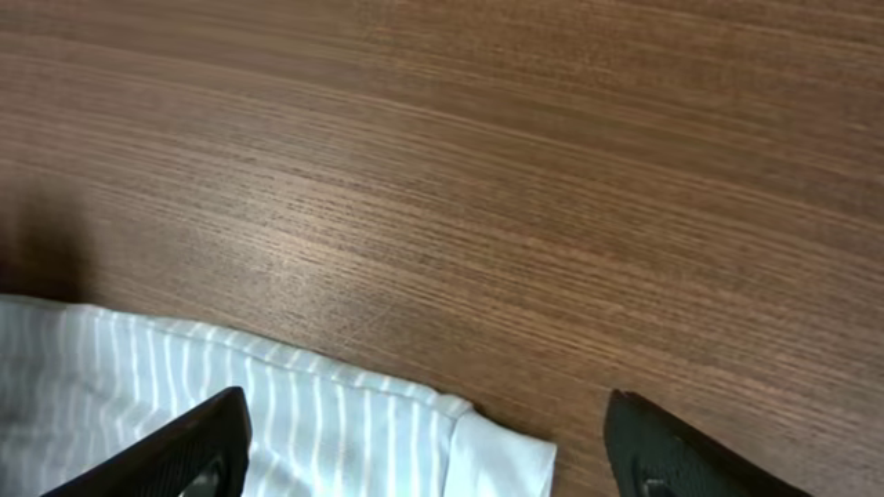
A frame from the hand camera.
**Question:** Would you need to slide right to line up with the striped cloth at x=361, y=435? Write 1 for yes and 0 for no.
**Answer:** 0

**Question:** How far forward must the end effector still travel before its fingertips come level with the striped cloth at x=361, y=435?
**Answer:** Around 5.3 centimetres forward.

